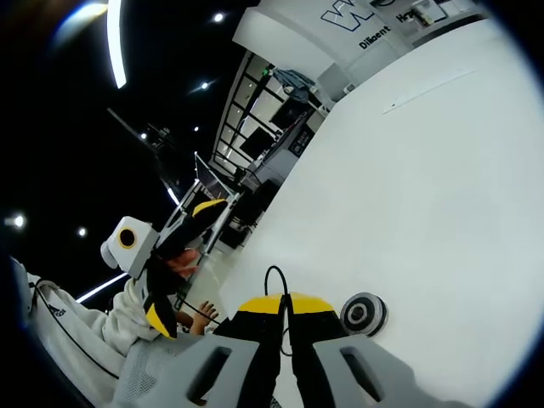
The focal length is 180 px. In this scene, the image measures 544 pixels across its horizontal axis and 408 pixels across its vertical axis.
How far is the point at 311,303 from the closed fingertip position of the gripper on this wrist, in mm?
40

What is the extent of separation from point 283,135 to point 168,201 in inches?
157.02

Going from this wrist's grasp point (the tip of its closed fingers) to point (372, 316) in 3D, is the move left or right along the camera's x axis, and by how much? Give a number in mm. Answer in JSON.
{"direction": "right", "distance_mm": 70}

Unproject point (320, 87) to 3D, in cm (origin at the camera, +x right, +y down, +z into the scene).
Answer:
(53.3, -163.3, 199.1)

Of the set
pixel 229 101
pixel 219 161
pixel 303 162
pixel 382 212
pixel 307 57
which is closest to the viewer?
pixel 382 212

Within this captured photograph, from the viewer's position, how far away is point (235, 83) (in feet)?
10.249

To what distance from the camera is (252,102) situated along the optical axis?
3.565 m

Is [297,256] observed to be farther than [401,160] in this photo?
Yes

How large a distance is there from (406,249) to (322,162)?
395 millimetres

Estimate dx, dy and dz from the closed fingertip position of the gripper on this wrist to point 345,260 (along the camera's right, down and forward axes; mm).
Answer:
(76, 2, 81)

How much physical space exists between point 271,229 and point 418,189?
39.1 centimetres

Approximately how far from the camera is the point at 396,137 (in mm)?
257

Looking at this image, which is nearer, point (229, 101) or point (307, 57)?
point (307, 57)

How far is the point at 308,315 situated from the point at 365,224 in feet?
0.563

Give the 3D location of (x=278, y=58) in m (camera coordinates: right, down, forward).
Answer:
(-0.028, -2.062, 1.824)

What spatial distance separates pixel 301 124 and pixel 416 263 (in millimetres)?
2333

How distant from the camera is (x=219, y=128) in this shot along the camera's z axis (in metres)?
4.427

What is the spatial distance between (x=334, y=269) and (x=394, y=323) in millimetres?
113

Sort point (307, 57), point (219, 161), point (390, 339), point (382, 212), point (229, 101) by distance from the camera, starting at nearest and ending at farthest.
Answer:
point (390, 339) → point (382, 212) → point (307, 57) → point (229, 101) → point (219, 161)

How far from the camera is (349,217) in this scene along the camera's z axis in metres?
0.253

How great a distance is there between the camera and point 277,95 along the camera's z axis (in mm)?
3196

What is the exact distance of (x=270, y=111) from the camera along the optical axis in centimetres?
360.6

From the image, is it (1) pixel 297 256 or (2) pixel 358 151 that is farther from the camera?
(2) pixel 358 151

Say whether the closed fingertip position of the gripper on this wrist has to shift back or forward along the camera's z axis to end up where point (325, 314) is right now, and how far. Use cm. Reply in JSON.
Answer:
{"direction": "back", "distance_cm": 4.9}

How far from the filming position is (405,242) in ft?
0.482

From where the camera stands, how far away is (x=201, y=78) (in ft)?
8.534

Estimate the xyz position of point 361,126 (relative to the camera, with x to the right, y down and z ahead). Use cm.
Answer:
(21.9, -22.4, 41.5)
